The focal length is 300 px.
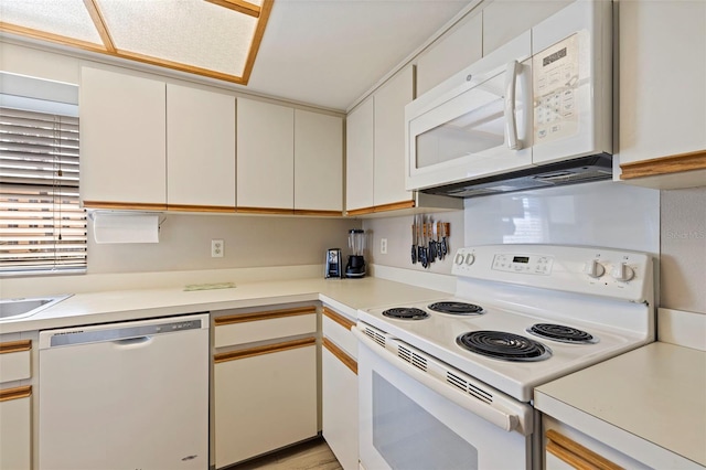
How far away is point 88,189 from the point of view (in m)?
1.51

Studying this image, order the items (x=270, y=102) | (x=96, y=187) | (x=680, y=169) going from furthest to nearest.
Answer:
1. (x=270, y=102)
2. (x=96, y=187)
3. (x=680, y=169)

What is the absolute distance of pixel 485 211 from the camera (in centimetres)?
146

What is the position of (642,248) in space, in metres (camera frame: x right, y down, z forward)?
(0.91, 0.04, 0.94)

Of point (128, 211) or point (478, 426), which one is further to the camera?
point (128, 211)

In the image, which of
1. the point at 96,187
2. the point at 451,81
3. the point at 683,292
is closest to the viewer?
the point at 683,292

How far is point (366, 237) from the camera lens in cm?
247

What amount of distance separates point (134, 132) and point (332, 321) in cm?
146

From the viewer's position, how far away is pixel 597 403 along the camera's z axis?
22.5 inches

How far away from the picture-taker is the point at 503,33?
1072 millimetres

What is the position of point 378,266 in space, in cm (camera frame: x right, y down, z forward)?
(20, 24, 229)

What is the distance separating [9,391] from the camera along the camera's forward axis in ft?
3.81

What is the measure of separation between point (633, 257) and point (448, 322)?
0.60 metres

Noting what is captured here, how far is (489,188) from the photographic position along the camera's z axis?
4.20ft

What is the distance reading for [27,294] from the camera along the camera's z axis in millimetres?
1604

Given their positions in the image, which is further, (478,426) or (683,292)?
(683,292)

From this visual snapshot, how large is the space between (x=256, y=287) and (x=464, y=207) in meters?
1.33

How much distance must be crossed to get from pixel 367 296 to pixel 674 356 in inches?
44.0

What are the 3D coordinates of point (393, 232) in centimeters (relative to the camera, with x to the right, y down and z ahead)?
(29, -2, 215)

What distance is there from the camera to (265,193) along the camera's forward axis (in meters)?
1.94

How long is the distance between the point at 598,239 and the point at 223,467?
6.46 feet

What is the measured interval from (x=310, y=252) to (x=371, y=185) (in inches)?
32.0
